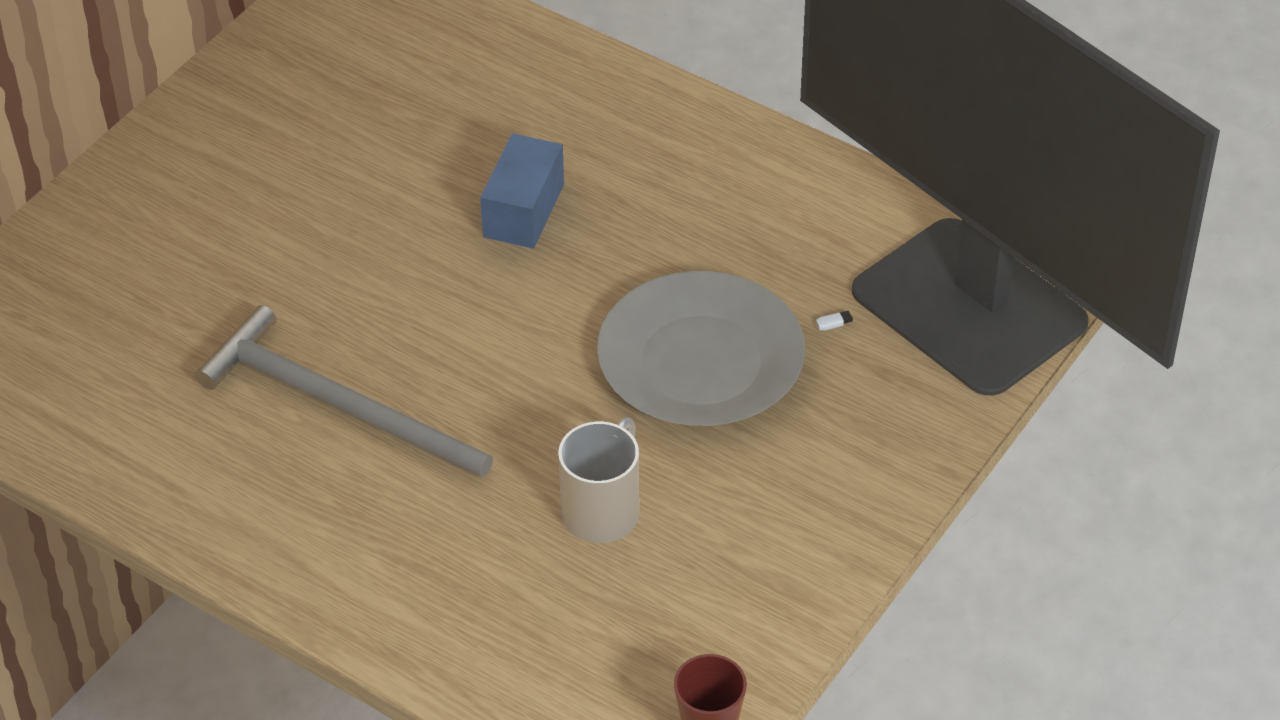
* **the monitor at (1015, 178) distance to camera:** 2.90 m.
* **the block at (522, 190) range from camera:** 3.13 m.
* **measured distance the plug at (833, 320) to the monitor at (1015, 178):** 0.28 m.
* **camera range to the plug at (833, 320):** 3.07 m.
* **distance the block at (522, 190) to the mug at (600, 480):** 0.38 m.
